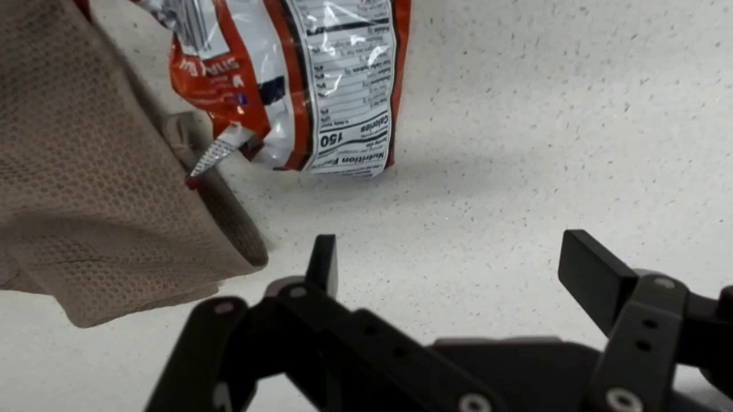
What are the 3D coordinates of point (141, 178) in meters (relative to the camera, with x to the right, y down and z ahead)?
(-0.124, -0.015, 0.228)

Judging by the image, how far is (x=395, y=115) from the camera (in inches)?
9.01

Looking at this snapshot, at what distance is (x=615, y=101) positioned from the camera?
23.8 centimetres

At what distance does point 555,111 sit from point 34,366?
523mm

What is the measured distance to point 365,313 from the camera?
3.92 inches

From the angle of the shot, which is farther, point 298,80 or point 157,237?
point 157,237

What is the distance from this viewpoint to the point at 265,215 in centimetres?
29.2

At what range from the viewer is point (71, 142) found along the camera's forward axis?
0.716ft

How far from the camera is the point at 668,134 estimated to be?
0.824 ft

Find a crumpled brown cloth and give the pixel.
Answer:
(114, 189)

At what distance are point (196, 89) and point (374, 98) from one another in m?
0.081

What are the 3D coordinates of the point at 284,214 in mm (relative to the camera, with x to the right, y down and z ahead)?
(-59, 6, 292)

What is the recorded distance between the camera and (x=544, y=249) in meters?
0.310

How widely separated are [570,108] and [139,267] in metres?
0.273

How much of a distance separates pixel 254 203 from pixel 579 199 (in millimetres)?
219

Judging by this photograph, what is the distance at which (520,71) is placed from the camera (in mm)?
227

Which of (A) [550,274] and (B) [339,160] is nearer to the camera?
(B) [339,160]

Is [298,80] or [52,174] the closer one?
[298,80]
